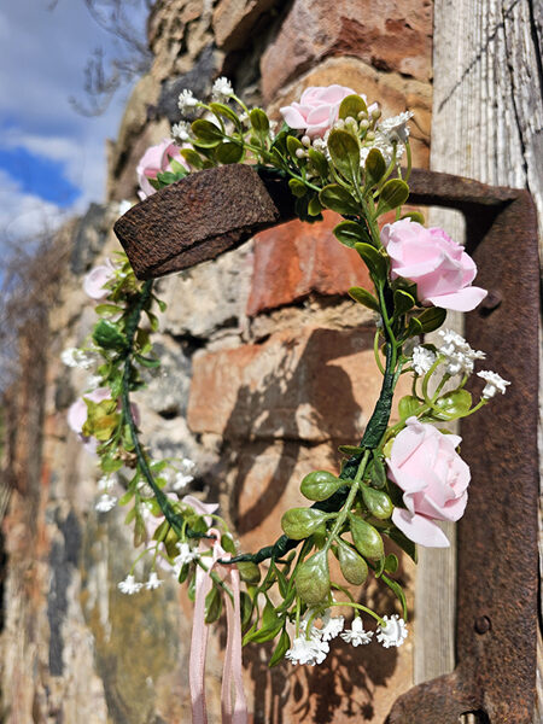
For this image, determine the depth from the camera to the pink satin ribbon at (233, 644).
approximately 337mm
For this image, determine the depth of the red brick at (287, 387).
approximately 432mm
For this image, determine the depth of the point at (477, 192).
approximately 351mm
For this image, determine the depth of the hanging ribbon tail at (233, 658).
approximately 333mm
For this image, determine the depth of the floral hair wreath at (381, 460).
approximately 292mm
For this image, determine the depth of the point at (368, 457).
approximately 296mm
